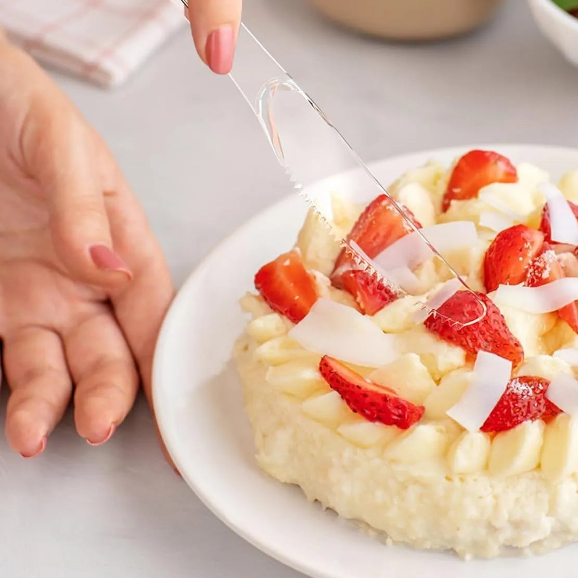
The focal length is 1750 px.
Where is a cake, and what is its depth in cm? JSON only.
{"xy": [491, 361], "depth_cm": 55.1}
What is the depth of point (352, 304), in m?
0.590
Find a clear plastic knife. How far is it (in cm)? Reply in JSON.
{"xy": [300, 132], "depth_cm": 57.4}
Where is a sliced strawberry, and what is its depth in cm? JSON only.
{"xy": [369, 396], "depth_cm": 54.6}
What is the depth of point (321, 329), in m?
0.574
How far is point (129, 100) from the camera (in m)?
0.810
